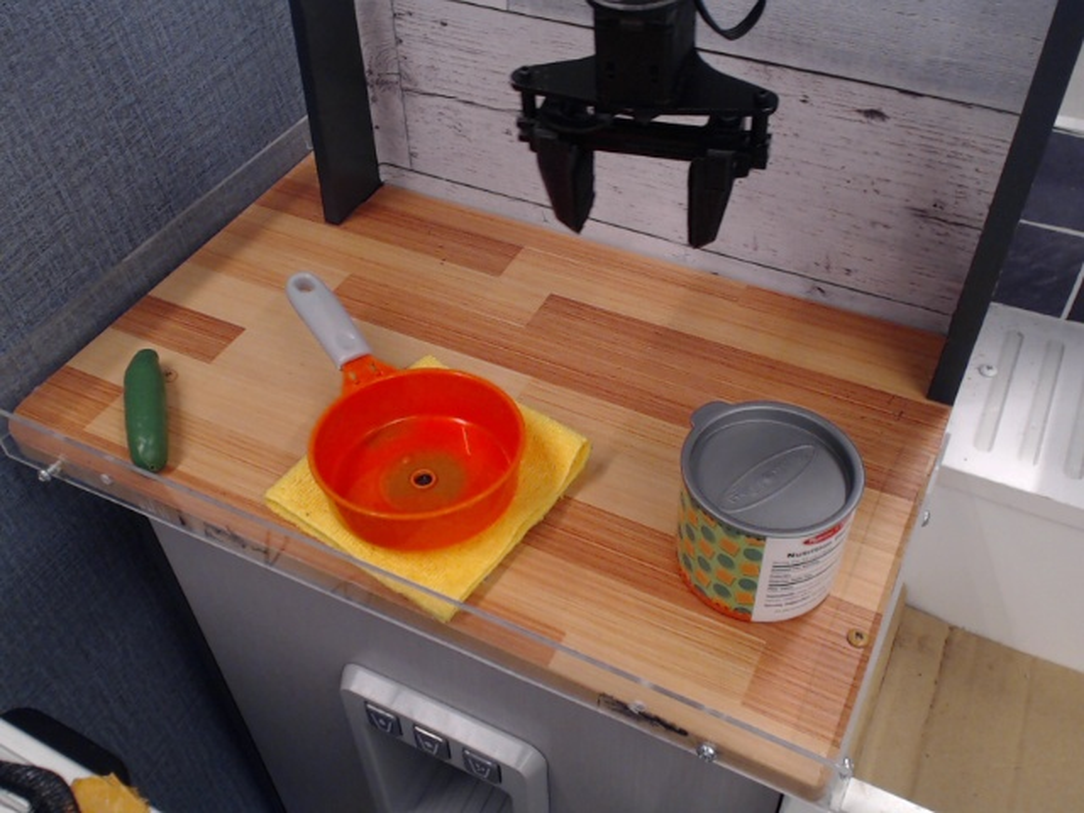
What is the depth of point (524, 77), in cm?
40.0
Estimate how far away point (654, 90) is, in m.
0.374
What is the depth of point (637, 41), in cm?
36.0
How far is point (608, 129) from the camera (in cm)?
40.4
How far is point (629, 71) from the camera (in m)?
0.371
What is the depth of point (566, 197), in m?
0.424
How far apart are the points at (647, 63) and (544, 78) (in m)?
0.049
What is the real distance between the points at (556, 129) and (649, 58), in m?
0.052
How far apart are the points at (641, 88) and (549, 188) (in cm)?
6.3
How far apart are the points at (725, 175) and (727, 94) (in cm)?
3.0
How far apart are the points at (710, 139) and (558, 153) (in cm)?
5.9
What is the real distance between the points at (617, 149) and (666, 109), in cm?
3.4
